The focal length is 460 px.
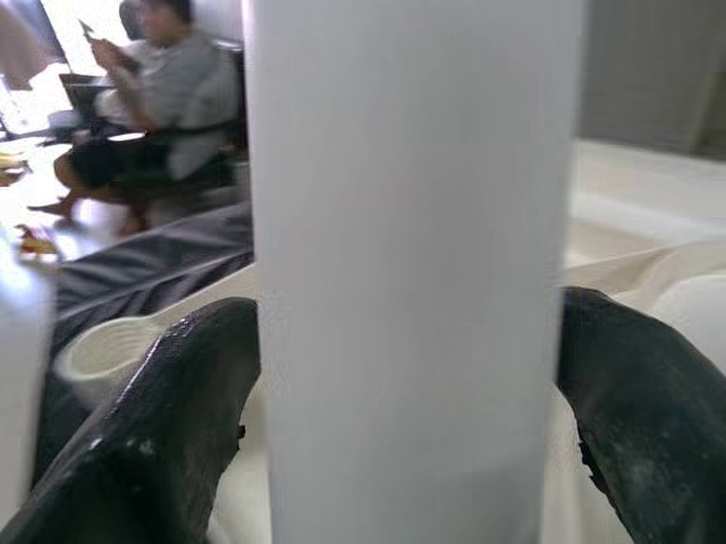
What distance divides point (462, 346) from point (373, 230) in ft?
0.066

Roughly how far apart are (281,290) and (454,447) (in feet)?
0.105

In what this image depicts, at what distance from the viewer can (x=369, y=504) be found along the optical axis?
0.067m

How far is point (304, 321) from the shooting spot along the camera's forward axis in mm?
65

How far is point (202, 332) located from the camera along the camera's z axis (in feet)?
0.248

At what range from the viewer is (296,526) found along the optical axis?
73 millimetres

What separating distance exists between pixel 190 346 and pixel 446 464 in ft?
0.139

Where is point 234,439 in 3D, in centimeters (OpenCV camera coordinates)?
(-2.1, 2.9, 7.6)

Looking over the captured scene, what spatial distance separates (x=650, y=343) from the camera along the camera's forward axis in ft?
0.224

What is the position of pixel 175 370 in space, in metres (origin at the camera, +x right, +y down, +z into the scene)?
(-0.028, 0.015, 0.068)

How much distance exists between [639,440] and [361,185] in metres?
0.052

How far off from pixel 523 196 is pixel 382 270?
0.81 inches

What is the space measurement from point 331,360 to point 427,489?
0.023 metres

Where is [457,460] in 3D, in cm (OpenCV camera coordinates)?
(1.3, 2.7, 6.3)

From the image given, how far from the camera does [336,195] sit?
2.38 inches

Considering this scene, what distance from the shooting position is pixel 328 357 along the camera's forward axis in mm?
65

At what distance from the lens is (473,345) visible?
6.4cm

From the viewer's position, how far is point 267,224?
0.064m
